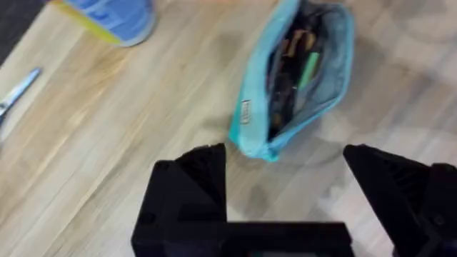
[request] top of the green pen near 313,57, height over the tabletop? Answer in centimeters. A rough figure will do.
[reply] Its top is 4 centimetres up.
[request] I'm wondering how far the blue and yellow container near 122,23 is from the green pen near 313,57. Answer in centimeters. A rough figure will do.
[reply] About 26 centimetres, straight-line.
